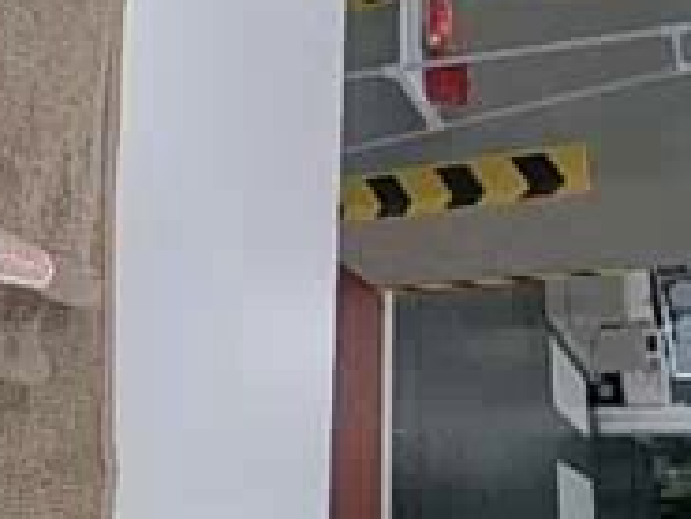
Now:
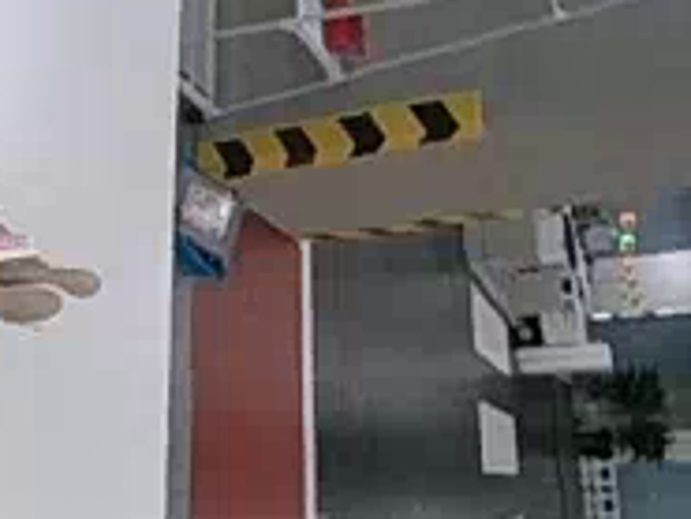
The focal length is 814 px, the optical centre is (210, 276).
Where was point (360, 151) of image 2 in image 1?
[457, 203]
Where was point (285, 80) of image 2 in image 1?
[382, 128]
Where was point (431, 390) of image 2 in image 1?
[507, 450]
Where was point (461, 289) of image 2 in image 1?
[539, 343]
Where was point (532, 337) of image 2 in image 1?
[612, 396]
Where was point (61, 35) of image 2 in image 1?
[238, 101]
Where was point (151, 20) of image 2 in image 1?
[318, 82]
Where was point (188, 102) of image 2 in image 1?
hidden
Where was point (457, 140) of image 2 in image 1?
[560, 195]
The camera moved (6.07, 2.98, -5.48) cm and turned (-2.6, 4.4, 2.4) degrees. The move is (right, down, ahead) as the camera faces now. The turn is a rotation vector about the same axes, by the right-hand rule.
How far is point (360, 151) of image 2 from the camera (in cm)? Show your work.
In image 1: (457, 203)
Lens distortion: small
With the camera's turn undone = (457, 203) rotated by (2.6, -4.4, -2.4) degrees = (387, 159)
Parallax in x = 387 - 360 = 27 px
Pixels from centre = 387 - 210 = 177 px
Depth = (focal length * move right - pixels from centre * move ahead) / parallax = (814 * 6.07 - 177 * (-5.48)) / 27 = (4940.98 - (-969.96)) / 27 = 5910.94 / 27 = 218.9 cm
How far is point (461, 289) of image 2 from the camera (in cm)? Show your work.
In image 1: (539, 343)
Lens distortion: small
With the camera's turn undone = (539, 343) rotated by (2.6, -4.4, -2.4) degrees = (469, 292)
Parallax in x = 469 - 461 = 8 px, too small to triangulate
Estimated depth: about 614.4 cm
